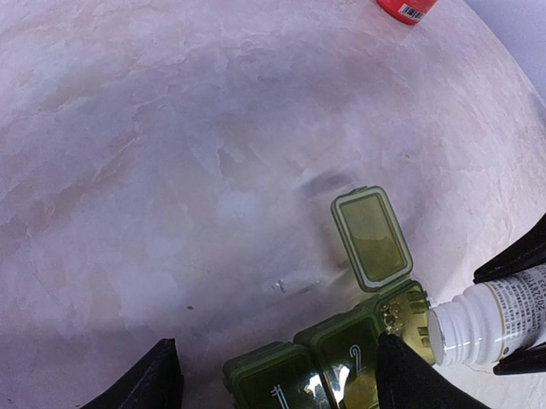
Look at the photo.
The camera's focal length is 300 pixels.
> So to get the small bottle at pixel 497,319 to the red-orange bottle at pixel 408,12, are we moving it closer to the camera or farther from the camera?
farther
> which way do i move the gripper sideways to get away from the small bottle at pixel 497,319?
left
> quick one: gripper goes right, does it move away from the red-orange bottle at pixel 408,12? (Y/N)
N
